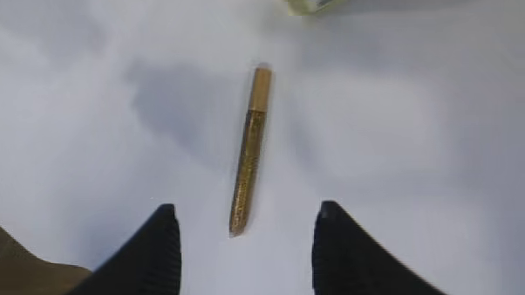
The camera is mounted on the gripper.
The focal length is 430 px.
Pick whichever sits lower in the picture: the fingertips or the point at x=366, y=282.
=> The point at x=366, y=282 is lower in the picture.
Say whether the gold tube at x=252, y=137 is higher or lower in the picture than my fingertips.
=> The gold tube at x=252, y=137 is higher in the picture.
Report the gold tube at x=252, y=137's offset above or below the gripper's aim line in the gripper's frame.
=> Move 6.8 cm down.
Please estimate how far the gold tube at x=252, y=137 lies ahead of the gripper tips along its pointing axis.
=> Roughly 18.7 cm ahead of the tips.
